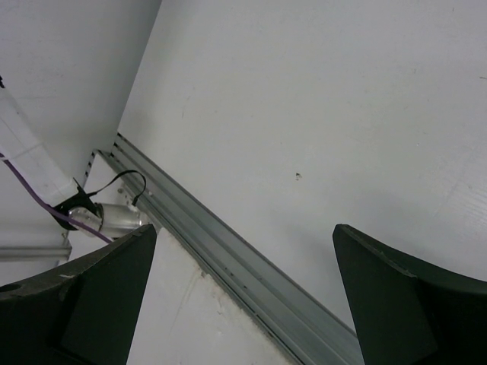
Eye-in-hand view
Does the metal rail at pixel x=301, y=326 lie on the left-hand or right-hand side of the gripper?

right

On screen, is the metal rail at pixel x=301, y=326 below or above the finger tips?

below

